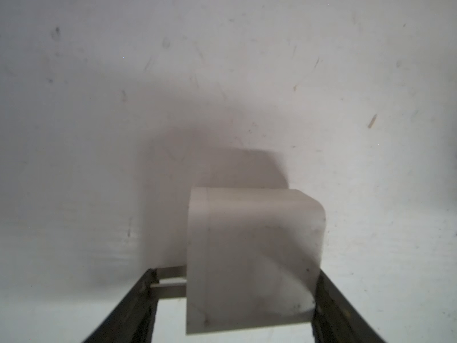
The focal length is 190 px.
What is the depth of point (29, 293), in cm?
9.4
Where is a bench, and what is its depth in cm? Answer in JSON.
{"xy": [73, 89], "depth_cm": 8.2}
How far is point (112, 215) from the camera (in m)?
0.094
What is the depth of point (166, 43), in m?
0.085
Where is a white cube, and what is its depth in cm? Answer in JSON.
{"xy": [253, 261], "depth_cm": 7.4}
